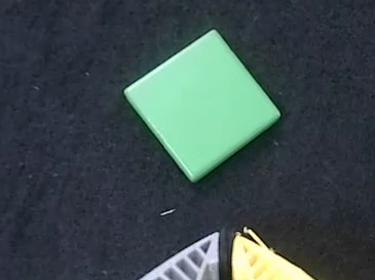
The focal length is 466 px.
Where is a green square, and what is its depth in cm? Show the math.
Position in the image: (200, 105)
Endpoints: (168, 59), (237, 150)
Span in the image = √((237 - 168)² + (150 - 59)²) = 114 px
Real span ≈ 3.5 cm
Depth = focal length · real span / span in the image = 466 · 3.5 / 114 = 14.3 cm
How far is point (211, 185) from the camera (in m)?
0.148
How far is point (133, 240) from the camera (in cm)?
14.4
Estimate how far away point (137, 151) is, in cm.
14.7
